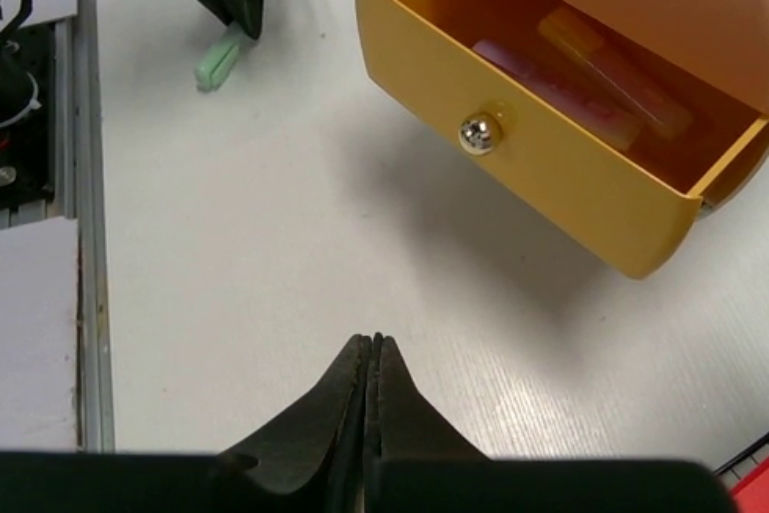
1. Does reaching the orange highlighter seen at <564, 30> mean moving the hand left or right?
Right
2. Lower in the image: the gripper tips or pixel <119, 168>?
The gripper tips
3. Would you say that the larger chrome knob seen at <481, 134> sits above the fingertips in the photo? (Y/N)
Y
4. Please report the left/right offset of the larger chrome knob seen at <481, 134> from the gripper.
Right 0.048 m
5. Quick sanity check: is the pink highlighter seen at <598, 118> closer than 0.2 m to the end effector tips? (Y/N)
N
